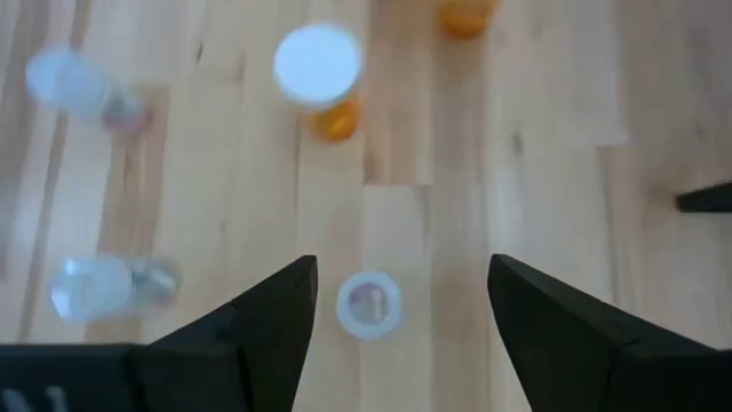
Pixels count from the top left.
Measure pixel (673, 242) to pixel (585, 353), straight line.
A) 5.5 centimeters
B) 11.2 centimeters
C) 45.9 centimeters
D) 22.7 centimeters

D)

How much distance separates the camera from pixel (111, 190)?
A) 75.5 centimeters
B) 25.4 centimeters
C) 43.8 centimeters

B)

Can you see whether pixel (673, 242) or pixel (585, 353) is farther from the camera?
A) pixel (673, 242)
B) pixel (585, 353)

A)

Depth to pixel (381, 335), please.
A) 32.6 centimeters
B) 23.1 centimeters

B)

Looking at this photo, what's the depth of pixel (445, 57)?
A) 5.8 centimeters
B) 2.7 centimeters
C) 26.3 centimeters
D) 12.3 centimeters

C)

